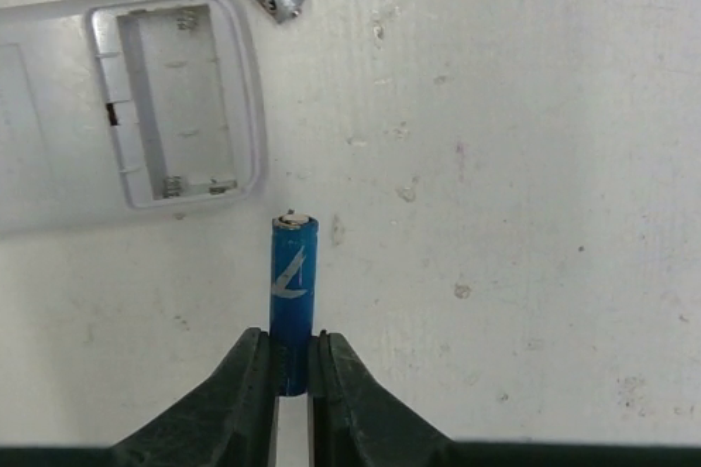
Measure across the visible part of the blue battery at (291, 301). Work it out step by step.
Physical size ≈ 4.3 cm
Edges: (286, 395), (296, 214)
Size in the image = √((296 − 286)² + (395 − 214)²) = 181 px
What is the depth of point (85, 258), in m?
0.178
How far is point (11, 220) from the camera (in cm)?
15.5
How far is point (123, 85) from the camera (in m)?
0.149
